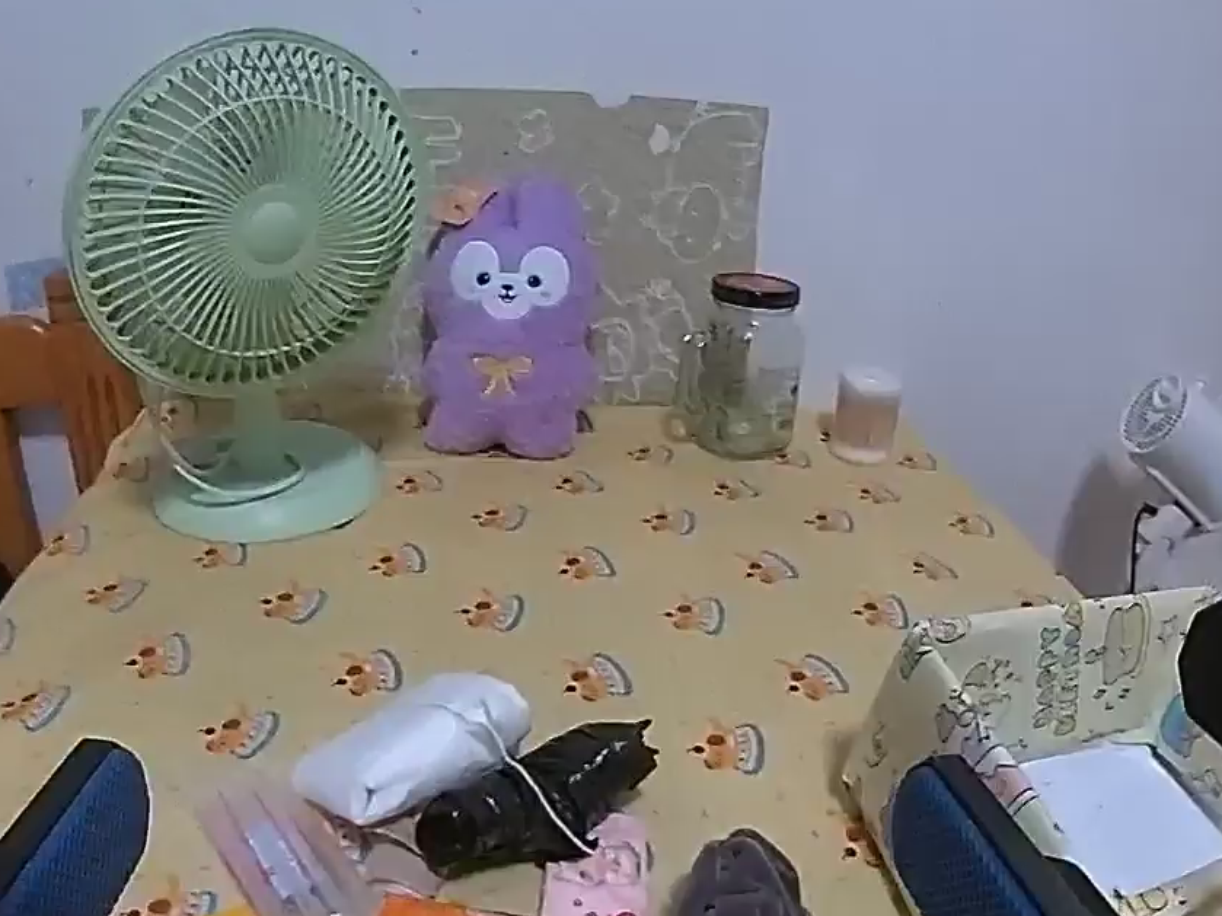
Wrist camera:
Does the purple plush span more than 80 mm in width?
[A] Yes [B] No
[A] Yes
To place the purple plush at the green fan, which direction across the image would it travel, left or right?
[A] left [B] right
[A] left
To reach the green fan, which is stationary, would the purple plush move closer to the camera or farther from the camera?
[A] farther [B] closer
[B] closer
